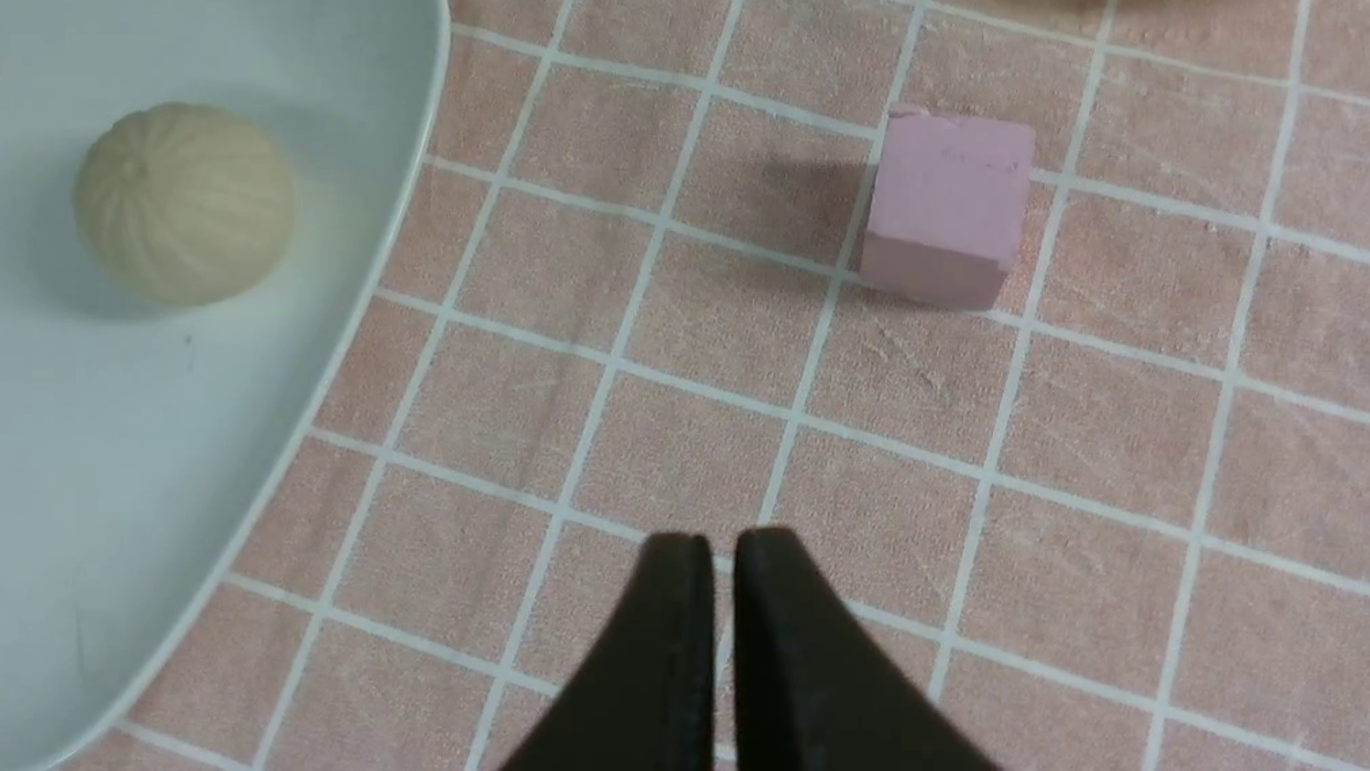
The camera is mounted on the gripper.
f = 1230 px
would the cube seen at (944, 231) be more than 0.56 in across Yep.
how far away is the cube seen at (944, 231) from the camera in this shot About 28.0 cm.
